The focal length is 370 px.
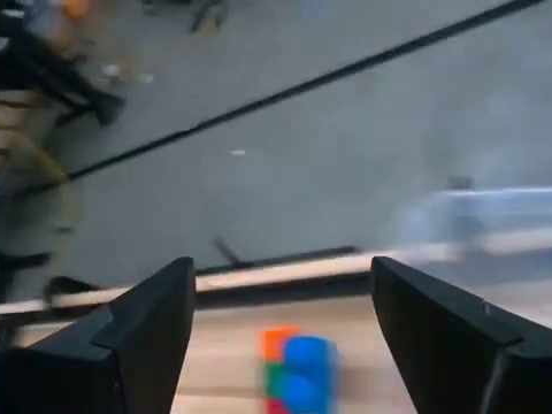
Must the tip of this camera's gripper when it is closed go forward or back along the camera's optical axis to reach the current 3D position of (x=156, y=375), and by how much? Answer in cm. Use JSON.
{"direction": "back", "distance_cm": 3.6}

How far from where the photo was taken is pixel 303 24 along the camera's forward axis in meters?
2.230

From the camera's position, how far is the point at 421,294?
8.2 centimetres

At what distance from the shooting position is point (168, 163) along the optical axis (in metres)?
2.212

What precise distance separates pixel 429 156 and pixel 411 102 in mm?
290

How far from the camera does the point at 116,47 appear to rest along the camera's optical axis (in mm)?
3603

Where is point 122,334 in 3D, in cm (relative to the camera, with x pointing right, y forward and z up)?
(-2.6, 6.1, -2.1)

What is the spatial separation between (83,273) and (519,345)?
2404 millimetres

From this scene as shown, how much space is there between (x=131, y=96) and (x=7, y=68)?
0.861 m

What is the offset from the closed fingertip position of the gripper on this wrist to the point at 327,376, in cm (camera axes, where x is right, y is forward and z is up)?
(4.1, 22.2, -13.1)

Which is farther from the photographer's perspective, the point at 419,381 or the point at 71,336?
the point at 419,381

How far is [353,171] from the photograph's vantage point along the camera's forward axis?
154.1 cm

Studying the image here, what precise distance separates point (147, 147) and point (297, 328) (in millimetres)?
2270

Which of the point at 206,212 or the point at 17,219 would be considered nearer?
the point at 206,212

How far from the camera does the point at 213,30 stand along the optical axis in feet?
9.033

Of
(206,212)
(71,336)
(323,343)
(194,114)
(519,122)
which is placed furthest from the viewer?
(194,114)

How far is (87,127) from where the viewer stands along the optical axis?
3.051 meters

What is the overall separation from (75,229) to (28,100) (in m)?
1.522

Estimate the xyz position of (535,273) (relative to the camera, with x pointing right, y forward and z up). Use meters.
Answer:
(0.213, 0.321, -0.055)

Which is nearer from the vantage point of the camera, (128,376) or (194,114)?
(128,376)

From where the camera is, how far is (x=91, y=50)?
12.552 ft

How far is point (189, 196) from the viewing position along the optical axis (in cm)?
198.5

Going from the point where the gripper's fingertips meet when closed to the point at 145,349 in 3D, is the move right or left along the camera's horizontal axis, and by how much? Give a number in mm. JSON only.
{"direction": "left", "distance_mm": 27}

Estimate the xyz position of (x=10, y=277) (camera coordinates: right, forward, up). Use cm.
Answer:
(-183.8, 245.0, -49.0)

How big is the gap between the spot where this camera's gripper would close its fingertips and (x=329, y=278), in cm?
29.3

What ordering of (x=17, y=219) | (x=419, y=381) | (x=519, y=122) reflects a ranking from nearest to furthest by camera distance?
(x=419, y=381)
(x=519, y=122)
(x=17, y=219)

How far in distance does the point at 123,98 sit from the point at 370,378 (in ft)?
10.288
